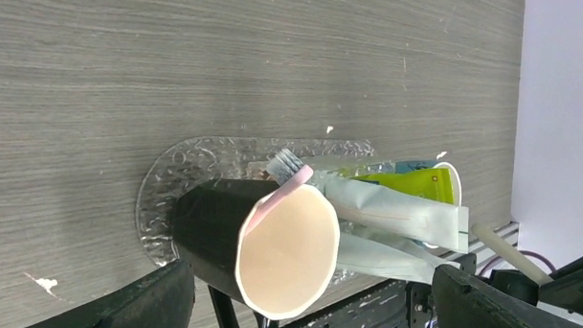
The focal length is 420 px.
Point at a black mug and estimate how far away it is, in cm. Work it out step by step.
Pixel: (266, 268)
Edges: (207, 284), (335, 216)
Apparent size = √((335 − 207)² + (284 − 216)²) = 145 px
Actual size ≈ 9.2 cm
Distance from the camera = focal length × actual size / apparent size = 420 × 9.2 / 145 = 26.6 cm
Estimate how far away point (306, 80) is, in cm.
39.7
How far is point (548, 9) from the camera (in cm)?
72.6
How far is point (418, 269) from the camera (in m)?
0.29
